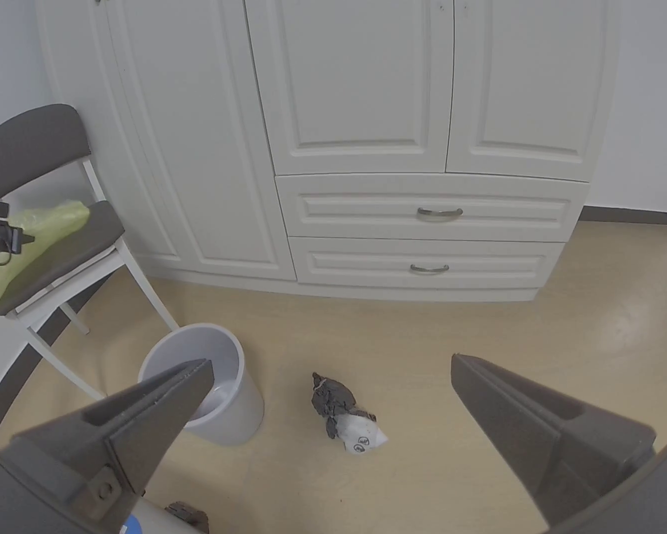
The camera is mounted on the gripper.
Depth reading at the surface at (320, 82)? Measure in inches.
around 16.8 in
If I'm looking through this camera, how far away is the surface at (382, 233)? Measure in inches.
around 25.8 in
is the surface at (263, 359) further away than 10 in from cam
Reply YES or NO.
YES
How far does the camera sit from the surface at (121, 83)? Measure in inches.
around 17.4 in
